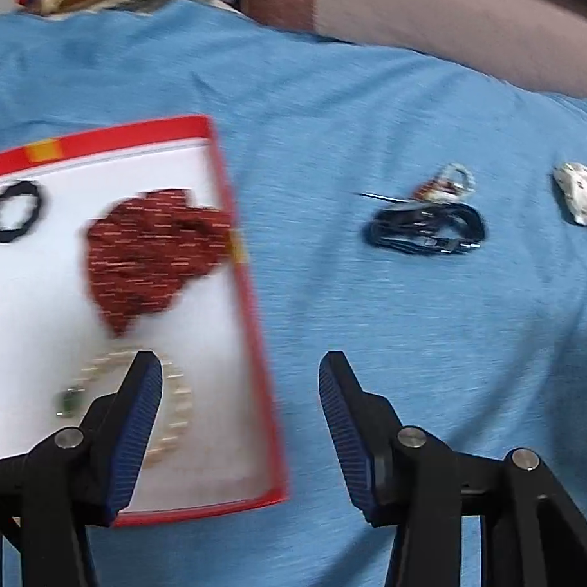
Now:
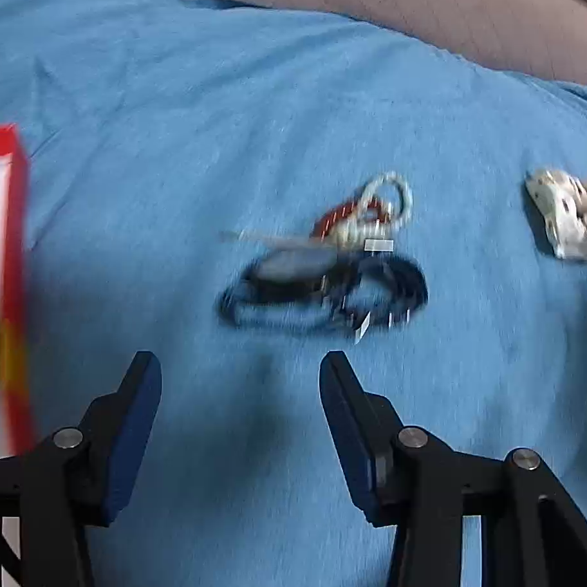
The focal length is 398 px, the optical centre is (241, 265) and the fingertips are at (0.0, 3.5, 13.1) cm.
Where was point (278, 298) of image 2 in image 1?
[397, 230]
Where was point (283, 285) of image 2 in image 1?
[399, 223]
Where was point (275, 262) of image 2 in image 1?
[393, 210]
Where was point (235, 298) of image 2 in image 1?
[372, 229]
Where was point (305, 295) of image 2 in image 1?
[412, 229]
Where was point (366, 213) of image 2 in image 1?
[444, 187]
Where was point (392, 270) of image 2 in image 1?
[464, 217]
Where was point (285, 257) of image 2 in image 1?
[399, 207]
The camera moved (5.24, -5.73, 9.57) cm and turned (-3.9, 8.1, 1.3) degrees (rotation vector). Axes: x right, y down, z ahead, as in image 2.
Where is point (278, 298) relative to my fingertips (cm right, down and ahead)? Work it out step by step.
Match in image 1: (397, 230)
Lens distortion: small
Corrected for the turn = (397, 230) rotated by (3.9, -8.1, -1.3) degrees = (335, 202)
Disparity in y = 202 - 298 = -96 px
Pixels from centre = 202 - 265 = -63 px
Depth = (focal length * move down - pixels from centre * move ahead) / disparity = (398 * (-5.73) - (-63) * 9.57) / (-96) = (-2280.54 - (-602.91)) / (-96) = -1677.63 / (-96) = 17.5 cm
Right of the camera = (x - centre x) * depth / focal length = (278 - 241) * 17.5 / 398 = 1.6 cm
Down from the camera = (y - centre y) * depth / focal length = (298 - 265) * 17.5 / 398 = 1.5 cm
From the fingertips = (right, down, depth) - fingertips = (1.6, 1.5, 17.5) - (0.0, 3.5, 13.1) = (1.6, -2.0, 4.4) cm
Is that point where the fingertips would close? no
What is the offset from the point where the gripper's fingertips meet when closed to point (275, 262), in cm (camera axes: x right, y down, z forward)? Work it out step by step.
Match in image 1: (393, 210)
Lens distortion: small
Corrected for the turn = (393, 210) rotated by (3.9, -8.1, -1.3) degrees = (331, 182)
Disparity in y = 182 - 262 = -80 px
Pixels from centre = 182 - 265 = -83 px
Depth = (focal length * move down - pixels from centre * move ahead) / disparity = (398 * (-5.73) - (-83) * 9.57) / (-80) = (-2280.54 - (-794.31)) / (-80) = -1486.23 / (-80) = 18.6 cm
Right of the camera = (x - centre x) * depth / focal length = (275 - 241) * 18.6 / 398 = 1.6 cm
Down from the camera = (y - centre y) * depth / focal length = (262 - 265) * 18.6 / 398 = -0.1 cm
From the fingertips = (right, down, depth) - fingertips = (1.6, -0.1, 18.6) - (0.0, 3.5, 13.1) = (1.6, -3.6, 5.5) cm
Is that point where the fingertips would close? no
